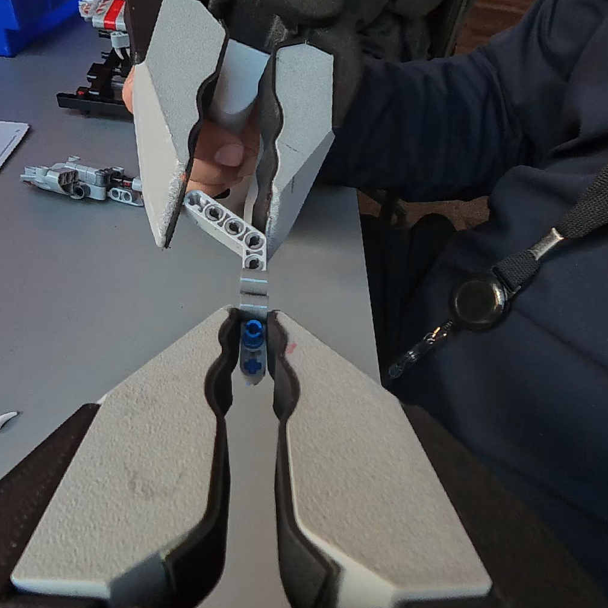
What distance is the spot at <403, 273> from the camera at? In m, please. About 0.429 metres
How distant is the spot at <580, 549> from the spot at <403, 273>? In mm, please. About 247 millimetres
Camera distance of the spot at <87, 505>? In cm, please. About 6.9 centimetres
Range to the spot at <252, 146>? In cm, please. About 24.6 centimetres
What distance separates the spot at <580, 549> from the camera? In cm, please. About 23.1 centimetres
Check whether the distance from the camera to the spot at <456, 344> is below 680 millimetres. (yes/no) Yes
